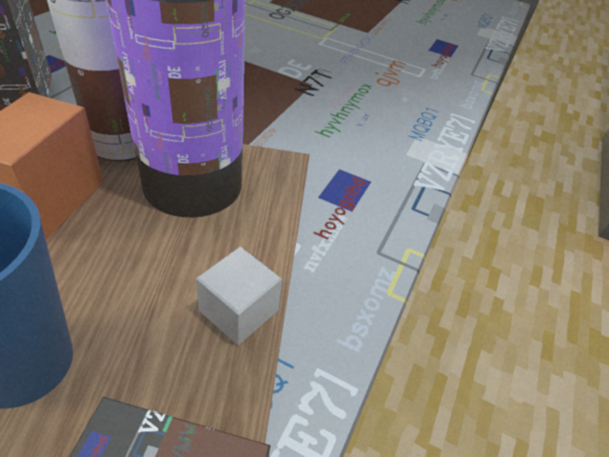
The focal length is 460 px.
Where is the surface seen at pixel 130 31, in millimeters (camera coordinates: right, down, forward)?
(-91, -103, 241)

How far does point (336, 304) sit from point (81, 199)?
19.6 centimetres

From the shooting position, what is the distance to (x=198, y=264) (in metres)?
0.305

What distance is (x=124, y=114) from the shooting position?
337 mm

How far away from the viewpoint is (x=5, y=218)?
8.23 inches

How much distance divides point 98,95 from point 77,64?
0.023m

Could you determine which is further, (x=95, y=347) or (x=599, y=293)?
(x=599, y=293)

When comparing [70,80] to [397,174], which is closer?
[70,80]

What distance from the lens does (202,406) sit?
0.241 m

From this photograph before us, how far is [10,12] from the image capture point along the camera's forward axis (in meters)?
0.345

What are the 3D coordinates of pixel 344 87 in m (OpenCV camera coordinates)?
(0.044, -0.152, 0.495)

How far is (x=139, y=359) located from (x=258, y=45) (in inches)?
16.08

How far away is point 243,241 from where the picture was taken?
0.324m

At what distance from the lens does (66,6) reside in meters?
0.279

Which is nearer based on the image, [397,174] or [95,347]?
[95,347]

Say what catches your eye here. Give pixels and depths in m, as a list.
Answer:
- cube (239, 294): 0.251 m

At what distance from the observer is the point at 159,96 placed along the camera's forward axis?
0.865 feet

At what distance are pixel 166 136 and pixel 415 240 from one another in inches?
7.53
